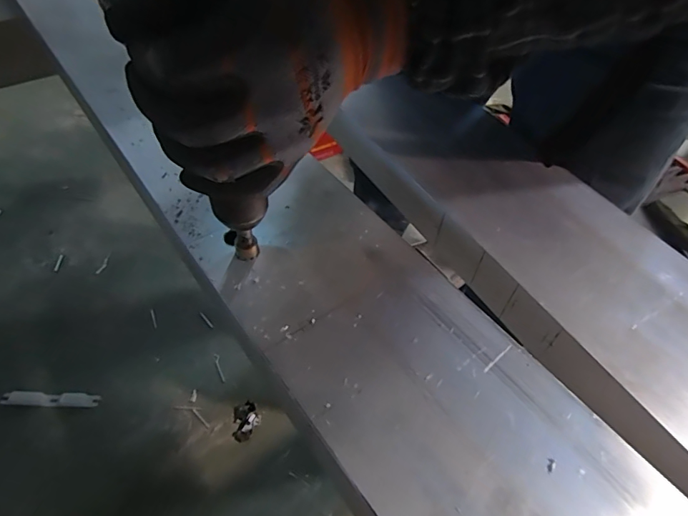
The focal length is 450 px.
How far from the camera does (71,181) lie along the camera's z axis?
1.277 meters

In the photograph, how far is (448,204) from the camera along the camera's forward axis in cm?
41.4

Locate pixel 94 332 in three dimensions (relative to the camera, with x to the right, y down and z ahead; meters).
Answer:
(-0.539, 0.160, 0.981)

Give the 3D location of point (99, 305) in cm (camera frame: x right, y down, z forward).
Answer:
(-55.0, 10.6, 102.4)

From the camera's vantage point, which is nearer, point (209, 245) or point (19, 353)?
point (209, 245)

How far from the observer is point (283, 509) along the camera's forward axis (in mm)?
778

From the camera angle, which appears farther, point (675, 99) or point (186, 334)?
point (186, 334)

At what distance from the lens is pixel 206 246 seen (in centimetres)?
36.4

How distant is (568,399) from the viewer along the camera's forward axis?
293 mm

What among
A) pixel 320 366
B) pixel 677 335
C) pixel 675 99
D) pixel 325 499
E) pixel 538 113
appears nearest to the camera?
pixel 320 366

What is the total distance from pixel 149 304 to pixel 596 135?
93.9 centimetres

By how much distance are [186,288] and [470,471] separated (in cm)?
91.2

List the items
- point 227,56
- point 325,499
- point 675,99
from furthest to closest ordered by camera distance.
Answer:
point 325,499, point 675,99, point 227,56

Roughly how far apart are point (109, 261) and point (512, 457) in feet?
3.483

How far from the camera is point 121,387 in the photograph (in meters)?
0.904

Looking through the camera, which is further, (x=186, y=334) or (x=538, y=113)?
(x=186, y=334)

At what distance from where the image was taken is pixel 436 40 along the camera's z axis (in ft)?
0.776

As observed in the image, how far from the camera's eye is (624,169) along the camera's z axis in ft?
1.421

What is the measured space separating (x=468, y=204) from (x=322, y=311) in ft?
0.583

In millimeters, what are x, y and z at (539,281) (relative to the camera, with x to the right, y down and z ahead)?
(154, 19, 357)

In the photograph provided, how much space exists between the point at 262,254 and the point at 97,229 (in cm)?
96.2

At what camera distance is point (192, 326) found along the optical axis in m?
1.003

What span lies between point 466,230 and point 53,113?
5.022ft
